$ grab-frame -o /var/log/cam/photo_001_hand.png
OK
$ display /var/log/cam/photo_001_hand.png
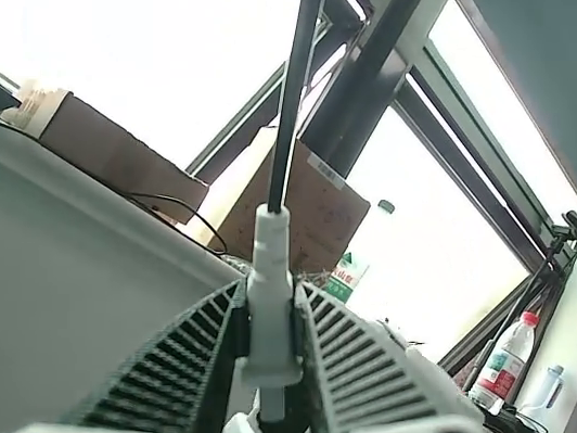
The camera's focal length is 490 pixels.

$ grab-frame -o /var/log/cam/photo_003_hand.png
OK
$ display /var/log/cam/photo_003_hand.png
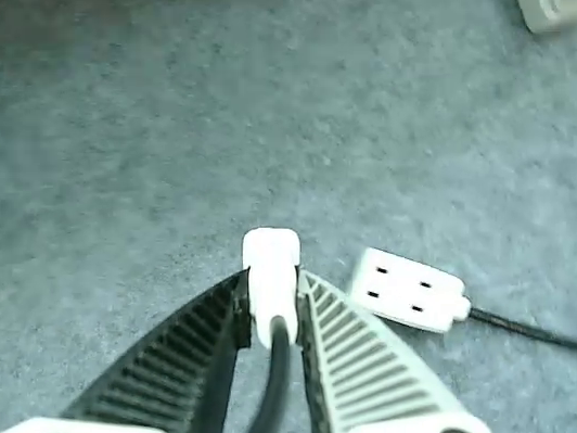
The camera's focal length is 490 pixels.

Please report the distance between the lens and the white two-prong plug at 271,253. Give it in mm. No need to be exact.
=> 130 millimetres
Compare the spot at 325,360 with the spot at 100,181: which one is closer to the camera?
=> The spot at 325,360
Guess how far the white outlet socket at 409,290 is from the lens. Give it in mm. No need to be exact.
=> 231 millimetres
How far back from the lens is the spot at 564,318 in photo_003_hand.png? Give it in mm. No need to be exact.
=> 245 millimetres
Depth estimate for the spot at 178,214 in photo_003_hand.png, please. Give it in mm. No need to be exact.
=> 259 millimetres
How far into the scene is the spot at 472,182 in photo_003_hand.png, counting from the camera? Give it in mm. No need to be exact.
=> 251 millimetres
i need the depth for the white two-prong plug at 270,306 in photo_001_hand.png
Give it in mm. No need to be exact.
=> 125 millimetres
